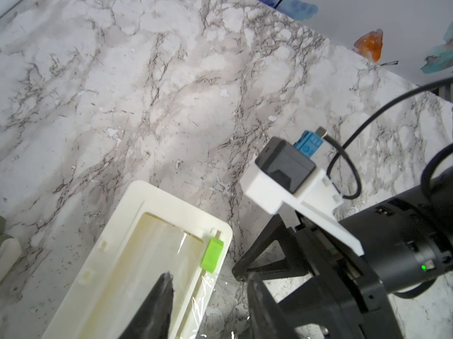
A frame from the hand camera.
| the green slider ahead of fingertips along the tool axis (millimeters) | 42 |
| the green slider left-right offset from the jaws (millimeters; positive means right) | 6 |
